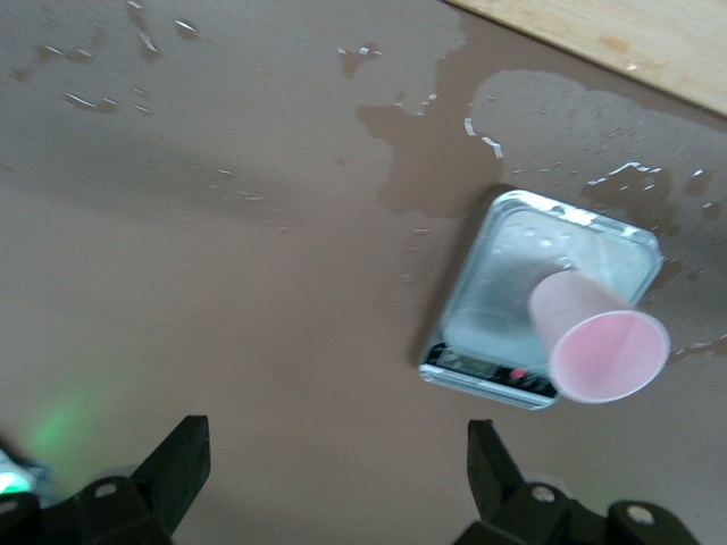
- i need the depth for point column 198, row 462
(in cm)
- 14.2 cm.
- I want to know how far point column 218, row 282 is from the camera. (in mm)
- 422 mm.
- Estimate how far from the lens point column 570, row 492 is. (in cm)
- 53.4 cm.
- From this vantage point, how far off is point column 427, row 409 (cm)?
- 48.3 cm.
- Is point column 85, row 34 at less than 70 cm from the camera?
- Yes.
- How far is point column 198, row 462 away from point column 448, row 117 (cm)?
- 30.0 cm.
